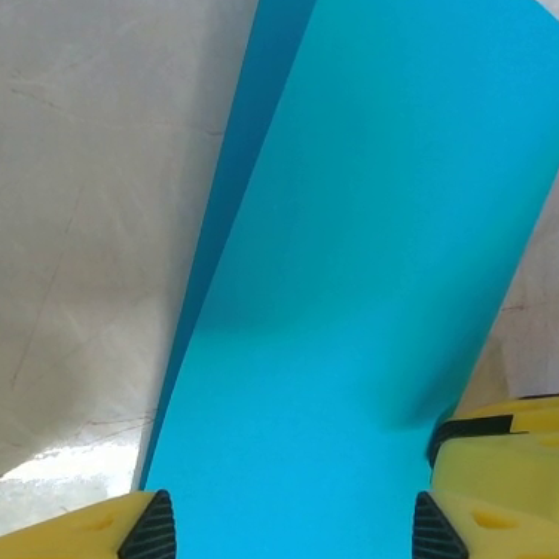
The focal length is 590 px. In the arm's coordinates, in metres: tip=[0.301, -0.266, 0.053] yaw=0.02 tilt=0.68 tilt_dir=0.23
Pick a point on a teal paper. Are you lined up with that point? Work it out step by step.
Teal paper: at (430, 106)
Going straight down, the gripper lands at: (188, 434)
Gap right in the image ≈ 0.060 m
Gap up in the image ≈ 0.063 m
Image right, in the arm's axes = (cos(yaw), sin(yaw)) = (cos(0.02), sin(0.02)) = (1.000, 0.020)
Image up, in the arm's axes = (-sin(yaw), cos(yaw)) = (-0.020, 1.000)
Move = gap right × image right + gap up × image up = 0.060 × (1.000, 0.020) + 0.063 × (-0.020, 1.000) = (0.059, 0.064) m
Goal = tip + move = (0.301, -0.266) + (0.059, 0.064) = (0.360, -0.202) m
Distance to move = √(0.059² + 0.064²) = 0.087 m
Lined up (within 0.02 m)? 0.087 ≥ 0.02, so no
